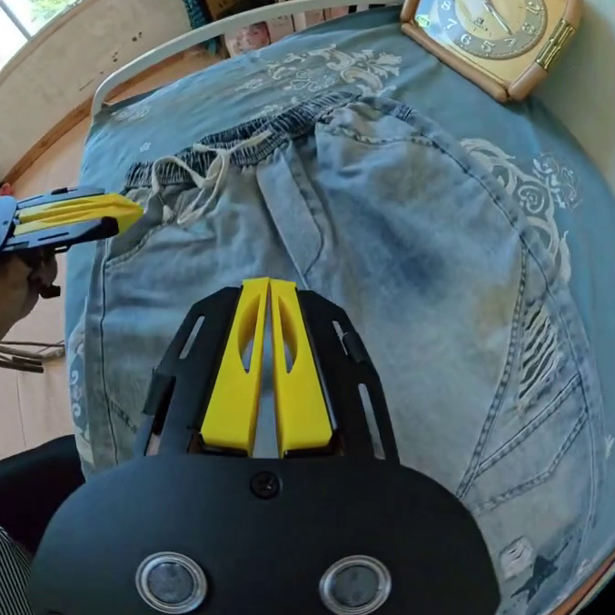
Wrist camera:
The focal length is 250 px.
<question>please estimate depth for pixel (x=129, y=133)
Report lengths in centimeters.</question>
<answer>~37.9 cm.</answer>
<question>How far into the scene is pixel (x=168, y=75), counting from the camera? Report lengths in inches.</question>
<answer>~56.2 in.</answer>
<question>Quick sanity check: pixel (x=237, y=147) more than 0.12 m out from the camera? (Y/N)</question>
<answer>Y.</answer>
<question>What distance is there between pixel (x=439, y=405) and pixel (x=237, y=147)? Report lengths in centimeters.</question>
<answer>~39.1 cm.</answer>
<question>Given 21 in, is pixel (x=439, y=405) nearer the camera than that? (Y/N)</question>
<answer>Y.</answer>
